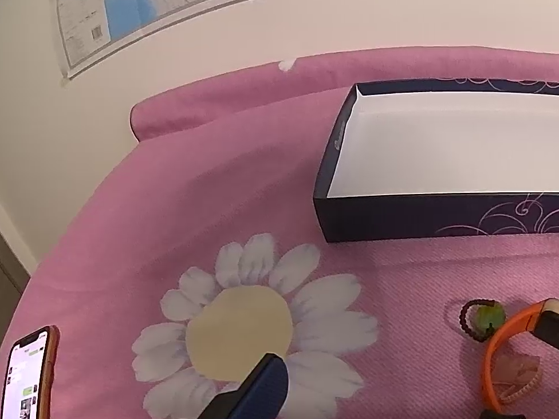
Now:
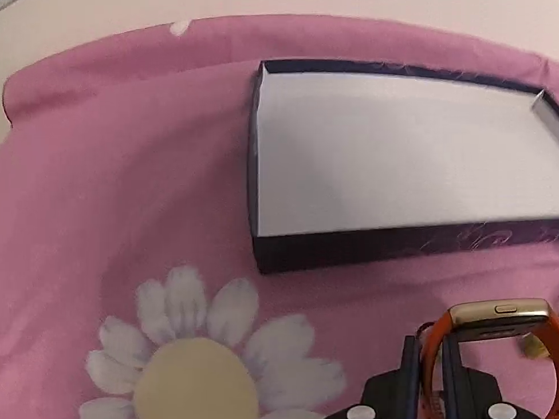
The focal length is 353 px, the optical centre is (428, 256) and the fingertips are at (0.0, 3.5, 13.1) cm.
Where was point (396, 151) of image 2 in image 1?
[476, 151]
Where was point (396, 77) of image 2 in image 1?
[482, 92]
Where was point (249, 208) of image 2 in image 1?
[318, 180]
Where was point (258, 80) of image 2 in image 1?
[351, 98]
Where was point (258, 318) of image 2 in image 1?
[313, 275]
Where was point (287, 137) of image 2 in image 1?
[372, 140]
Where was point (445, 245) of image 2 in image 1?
[507, 221]
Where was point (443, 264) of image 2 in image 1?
[505, 243]
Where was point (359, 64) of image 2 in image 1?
[445, 82]
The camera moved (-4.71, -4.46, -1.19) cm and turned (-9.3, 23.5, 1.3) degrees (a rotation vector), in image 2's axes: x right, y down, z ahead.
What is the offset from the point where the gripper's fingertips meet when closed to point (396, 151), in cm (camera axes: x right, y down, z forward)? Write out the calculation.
In image 1: (476, 151)
Lens distortion: small
Corrected for the turn = (476, 151) rotated by (9.3, -23.5, -1.3) degrees = (323, 80)
Shift in x = 323 - 396 = -73 px
Pixels from centre = 323 - 428 = -105 px
Depth = (focal length × move right - pixels from centre × move ahead) / shift = (353 × (-4.71) - (-105) × (-1.19)) / (-73) = (-1662.63 - 124.95) / (-73) = -1787.58 / (-73) = 24.5 cm
Right of the camera ≈ -2.3 cm
Down from the camera ≈ -7.5 cm
Offset = (right, down, depth) - fingertips = (-2.3, -7.5, 24.5) - (0.0, 3.5, 13.1) = (-2.3, -11.0, 11.4) cm
Is that point where the fingertips would close? no
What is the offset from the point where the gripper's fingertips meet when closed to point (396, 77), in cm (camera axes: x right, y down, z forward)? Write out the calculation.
In image 1: (482, 92)
Lens distortion: too large to triangulate
Estimated depth ≈ 28.8 cm
Right of the camera ≈ -2.8 cm
Down from the camera ≈ -16.1 cm
Offset = (right, down, depth) - fingertips = (-2.8, -16.1, 28.8) - (0.0, 3.5, 13.1) = (-2.8, -19.6, 15.7) cm
Is that point where the fingertips would close? no
